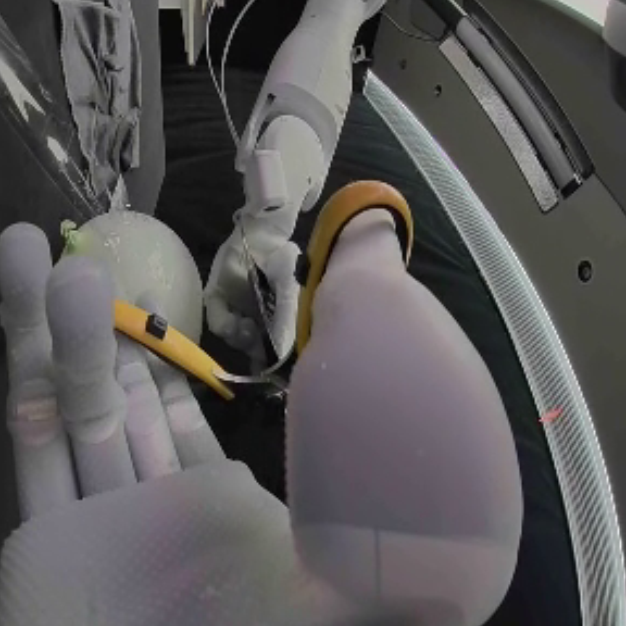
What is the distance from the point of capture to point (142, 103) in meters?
0.462

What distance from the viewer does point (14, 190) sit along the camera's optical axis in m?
0.148

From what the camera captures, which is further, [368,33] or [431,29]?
[368,33]

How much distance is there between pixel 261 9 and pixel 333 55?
2424 millimetres

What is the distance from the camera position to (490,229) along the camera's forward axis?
154.4cm

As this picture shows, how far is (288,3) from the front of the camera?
76.73 inches

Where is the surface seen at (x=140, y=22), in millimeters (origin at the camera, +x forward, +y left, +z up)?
(377, 287, 441)

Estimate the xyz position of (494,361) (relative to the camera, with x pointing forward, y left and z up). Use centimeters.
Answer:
(130.6, -88.3, -17.6)

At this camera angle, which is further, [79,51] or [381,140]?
[381,140]

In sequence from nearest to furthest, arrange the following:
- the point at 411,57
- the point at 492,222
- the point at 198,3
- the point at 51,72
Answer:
the point at 51,72 → the point at 198,3 → the point at 492,222 → the point at 411,57

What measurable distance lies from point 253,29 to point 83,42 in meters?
2.454

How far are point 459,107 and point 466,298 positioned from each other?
1.008 meters

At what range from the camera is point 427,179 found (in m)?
1.967

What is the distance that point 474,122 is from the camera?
156.6 centimetres

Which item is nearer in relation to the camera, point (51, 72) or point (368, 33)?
point (51, 72)

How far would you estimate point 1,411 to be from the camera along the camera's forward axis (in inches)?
5.30

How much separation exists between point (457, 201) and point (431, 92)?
69.3cm

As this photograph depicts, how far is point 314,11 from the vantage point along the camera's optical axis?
0.307 meters

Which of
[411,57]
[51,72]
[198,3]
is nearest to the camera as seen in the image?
[51,72]

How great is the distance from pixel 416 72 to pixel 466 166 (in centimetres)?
80.7

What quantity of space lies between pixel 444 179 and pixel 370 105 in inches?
45.22

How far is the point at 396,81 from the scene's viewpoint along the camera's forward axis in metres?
2.174

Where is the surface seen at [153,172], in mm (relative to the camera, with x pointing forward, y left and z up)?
(604, 371, 278)
